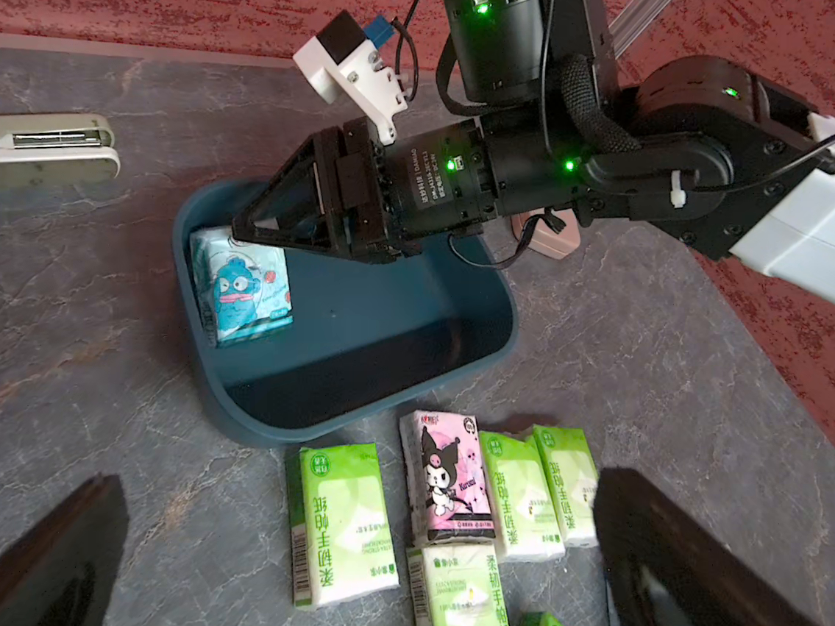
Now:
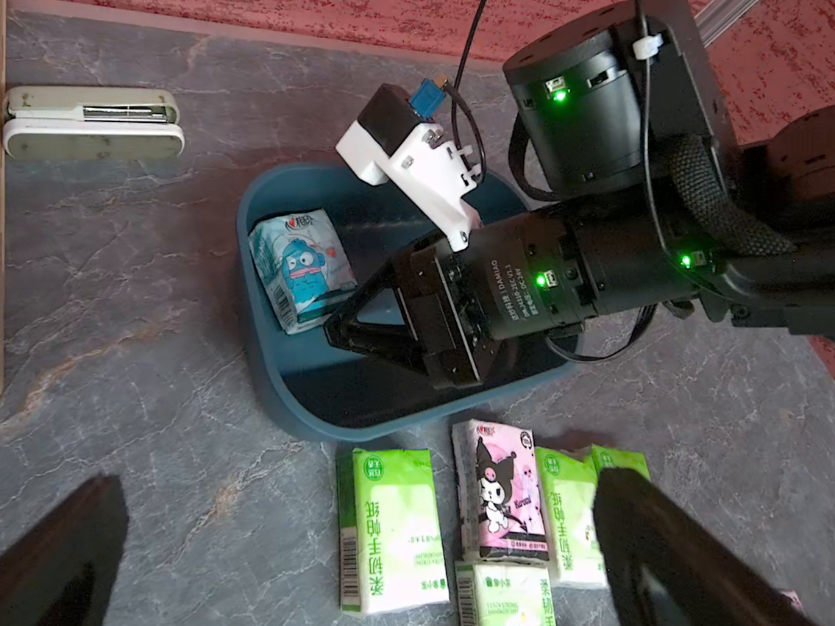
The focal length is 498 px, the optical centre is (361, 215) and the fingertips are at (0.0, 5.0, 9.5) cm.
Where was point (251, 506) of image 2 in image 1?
[201, 514]
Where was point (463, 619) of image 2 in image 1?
[416, 602]
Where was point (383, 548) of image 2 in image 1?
[331, 540]
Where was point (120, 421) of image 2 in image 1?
[62, 443]
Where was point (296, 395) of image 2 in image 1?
[240, 403]
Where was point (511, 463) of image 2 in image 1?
[455, 448]
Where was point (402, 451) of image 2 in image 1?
[348, 446]
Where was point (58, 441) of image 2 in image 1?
out of view
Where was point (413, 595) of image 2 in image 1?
[362, 582]
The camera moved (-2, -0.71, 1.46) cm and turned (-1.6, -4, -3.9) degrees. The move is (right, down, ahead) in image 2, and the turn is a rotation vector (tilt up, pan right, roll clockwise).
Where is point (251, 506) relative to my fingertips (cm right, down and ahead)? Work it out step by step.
In image 1: (201, 514)
Lens distortion: small
Corrected for the turn = (201, 514) rotated by (1.6, 4, 3.9) degrees = (222, 480)
Parallax in x = 222 - 251 = -29 px
Pixels from centre = 222 - 361 = -139 px
Depth = (focal length × move right - pixels from centre × move ahead) / parallax = (498 × (-2) - (-139) × 1.46) / (-29) = (-996 - (-202.94)) / (-29) = -793.06 / (-29) = 27.3 cm
Right of the camera ≈ -6.0 cm
Down from the camera ≈ 15.0 cm
From the fingertips = (right, down, depth) - fingertips = (-6.0, 15.0, 27.3) - (0.0, 5.0, 9.5) = (-6.0, 10.0, 17.8) cm
Would closing now pinch that exact spot? no
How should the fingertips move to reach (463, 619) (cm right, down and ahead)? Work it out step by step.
In image 1: (416, 602)
Lens distortion: small
Corrected for the turn = (416, 602) rotated by (1.6, 4, 3.9) degrees = (424, 587)
Parallax in x = 424 - 463 = -39 px
Pixels from centre = 424 - 361 = 63 px
Depth = (focal length × move right - pixels from centre × move ahead) / parallax = (498 × (-2) - 63 × 1.46) / (-39) = (-996 - 91.98) / (-39) = -1087.98 / (-39) = 27.9 cm
Right of the camera ≈ 5.8 cm
Down from the camera ≈ 21.3 cm
From the fingertips = (right, down, depth) - fingertips = (5.8, 21.3, 27.9) - (0.0, 5.0, 9.5) = (5.8, 16.3, 18.4) cm
Would closing now pinch that exact spot? no
